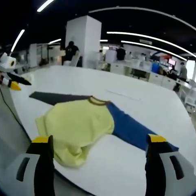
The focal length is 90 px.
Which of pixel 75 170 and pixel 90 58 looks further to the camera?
pixel 90 58

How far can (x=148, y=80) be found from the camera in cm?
215.0

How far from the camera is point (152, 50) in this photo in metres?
4.62

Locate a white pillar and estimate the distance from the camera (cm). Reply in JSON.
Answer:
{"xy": [82, 43], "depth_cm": 255.8}

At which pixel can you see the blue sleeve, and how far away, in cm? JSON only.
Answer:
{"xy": [135, 128], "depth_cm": 33.0}

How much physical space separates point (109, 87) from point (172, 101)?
617 mm

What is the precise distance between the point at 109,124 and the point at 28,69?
6.47m

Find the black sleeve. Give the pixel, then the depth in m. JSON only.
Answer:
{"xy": [54, 97], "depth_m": 0.520}

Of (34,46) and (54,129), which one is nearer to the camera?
(54,129)

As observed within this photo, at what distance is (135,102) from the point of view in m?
0.53

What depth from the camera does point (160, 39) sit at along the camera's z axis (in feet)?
9.74

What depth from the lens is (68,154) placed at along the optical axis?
0.663ft

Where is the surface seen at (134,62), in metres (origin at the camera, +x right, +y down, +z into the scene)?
(1.018, -0.990, 2.130)

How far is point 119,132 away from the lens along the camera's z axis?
1.036ft

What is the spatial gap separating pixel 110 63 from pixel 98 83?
6.415 ft

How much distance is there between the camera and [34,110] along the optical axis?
0.38 meters

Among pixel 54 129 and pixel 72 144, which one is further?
pixel 54 129

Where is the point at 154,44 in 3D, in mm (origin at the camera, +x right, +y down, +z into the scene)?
(3920, -3784, 4257)

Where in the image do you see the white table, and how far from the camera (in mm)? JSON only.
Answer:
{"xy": [154, 106], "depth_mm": 493}

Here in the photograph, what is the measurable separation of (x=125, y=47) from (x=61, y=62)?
464.2cm

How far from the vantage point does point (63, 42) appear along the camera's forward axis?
2914mm
